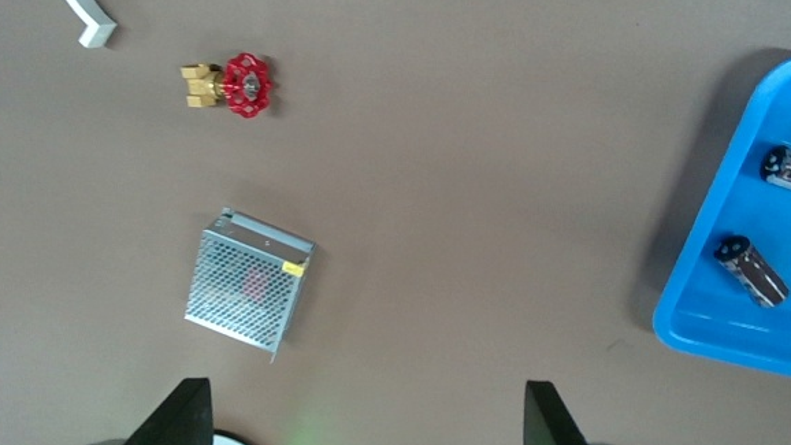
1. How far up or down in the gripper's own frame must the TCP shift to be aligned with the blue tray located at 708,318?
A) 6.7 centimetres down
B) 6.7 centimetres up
A)
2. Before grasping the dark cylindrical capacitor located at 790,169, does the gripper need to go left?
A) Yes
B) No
B)
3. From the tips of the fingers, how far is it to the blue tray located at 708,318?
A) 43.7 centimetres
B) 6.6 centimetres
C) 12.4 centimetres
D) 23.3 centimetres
A)
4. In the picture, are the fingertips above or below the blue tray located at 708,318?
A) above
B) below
B)
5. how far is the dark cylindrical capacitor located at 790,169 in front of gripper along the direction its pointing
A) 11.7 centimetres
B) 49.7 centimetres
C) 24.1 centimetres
C)
